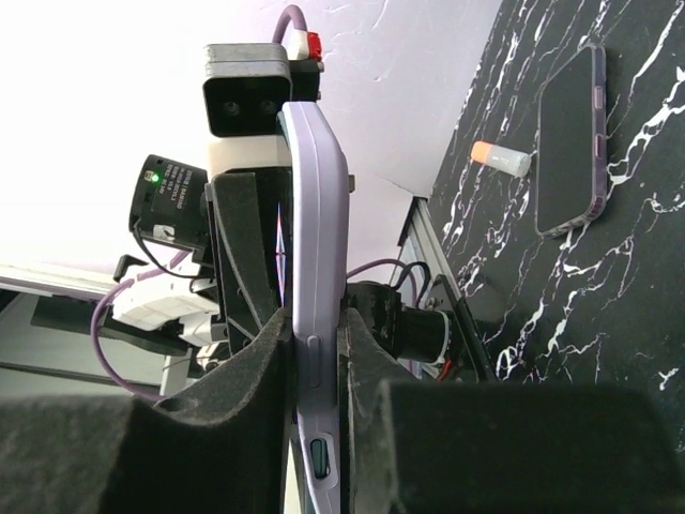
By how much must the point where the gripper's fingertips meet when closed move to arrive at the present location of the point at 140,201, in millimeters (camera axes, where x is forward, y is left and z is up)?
(148, 121, 54)

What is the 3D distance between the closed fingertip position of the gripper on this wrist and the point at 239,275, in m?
0.080

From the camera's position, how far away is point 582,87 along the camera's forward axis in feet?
1.215

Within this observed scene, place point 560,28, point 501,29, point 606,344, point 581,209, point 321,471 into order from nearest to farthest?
point 321,471
point 606,344
point 581,209
point 560,28
point 501,29

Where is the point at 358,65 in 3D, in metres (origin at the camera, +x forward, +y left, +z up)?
(0.677, -0.023, 0.278)

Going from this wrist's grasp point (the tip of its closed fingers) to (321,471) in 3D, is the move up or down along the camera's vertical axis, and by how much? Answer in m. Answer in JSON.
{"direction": "down", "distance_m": 0.038}

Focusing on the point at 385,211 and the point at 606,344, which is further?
the point at 385,211

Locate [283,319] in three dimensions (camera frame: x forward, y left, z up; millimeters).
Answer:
(127, 16, -17)

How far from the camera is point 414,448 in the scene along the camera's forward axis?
1.24 inches

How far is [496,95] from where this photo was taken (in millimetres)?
566

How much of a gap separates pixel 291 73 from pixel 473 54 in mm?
531

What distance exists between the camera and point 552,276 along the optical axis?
1.242ft

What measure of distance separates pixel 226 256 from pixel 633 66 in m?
0.316

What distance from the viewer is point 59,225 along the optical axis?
789mm

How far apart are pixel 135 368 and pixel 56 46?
2718 millimetres

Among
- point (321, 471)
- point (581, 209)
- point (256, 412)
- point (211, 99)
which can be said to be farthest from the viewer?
point (581, 209)

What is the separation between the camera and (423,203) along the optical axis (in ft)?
2.537

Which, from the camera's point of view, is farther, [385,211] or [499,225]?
[385,211]

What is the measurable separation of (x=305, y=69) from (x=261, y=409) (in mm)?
190

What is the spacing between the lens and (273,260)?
0.222m

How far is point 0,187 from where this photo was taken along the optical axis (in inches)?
29.63

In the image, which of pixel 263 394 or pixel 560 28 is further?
pixel 560 28

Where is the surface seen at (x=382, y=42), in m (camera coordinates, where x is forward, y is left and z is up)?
(0.661, -0.057, 0.305)

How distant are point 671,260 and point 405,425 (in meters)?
0.301

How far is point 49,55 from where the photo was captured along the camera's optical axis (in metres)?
0.654

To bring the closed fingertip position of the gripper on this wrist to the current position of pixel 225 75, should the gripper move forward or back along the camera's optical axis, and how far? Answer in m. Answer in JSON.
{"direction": "forward", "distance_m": 0.065}

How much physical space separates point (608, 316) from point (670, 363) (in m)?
0.057
